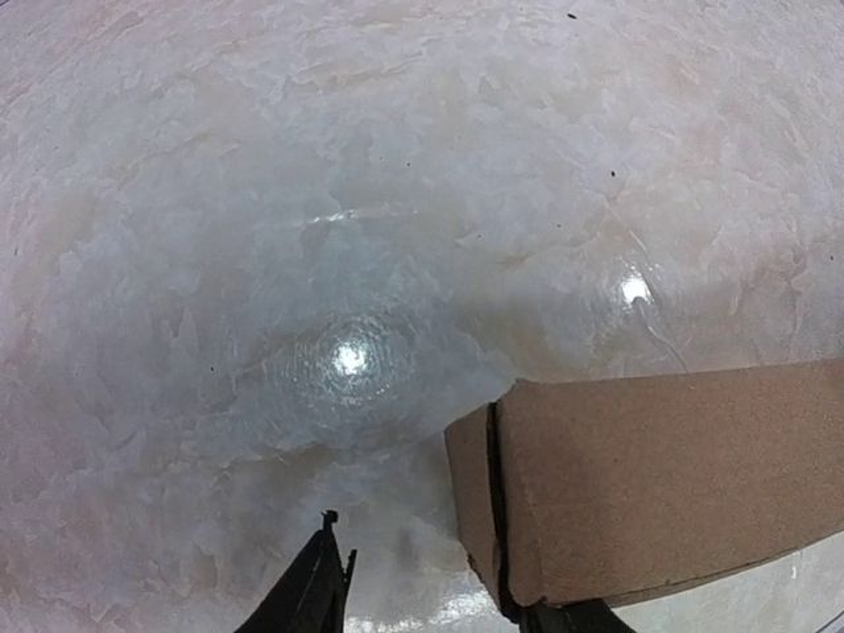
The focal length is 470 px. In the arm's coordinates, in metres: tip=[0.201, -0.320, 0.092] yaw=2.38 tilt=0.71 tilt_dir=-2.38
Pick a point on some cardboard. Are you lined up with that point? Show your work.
Cardboard: pixel (663, 484)
Going straight down, the gripper lands at: (419, 498)
Gap right in the image ~ 0.046 m
Gap up in the image ~ 0.012 m
Image right, in the arm's axes = (cos(yaw), sin(yaw)) = (cos(2.38), sin(2.38)) = (-0.724, 0.690)
Image up, in the arm's axes = (-sin(yaw), cos(yaw)) = (-0.690, -0.724)
Move = gap right * image right + gap up * image up = 0.046 * (-0.724, 0.690) + 0.012 * (-0.690, -0.724) = (-0.042, 0.023) m
Target = tip + move = (0.201, -0.320) + (-0.042, 0.023) = (0.159, -0.297) m
Distance to move = sqrt((-0.042)**2 + 0.023**2) = 0.048 m
Lined up (within 0.02 m)? 0.048 >= 0.02, so no
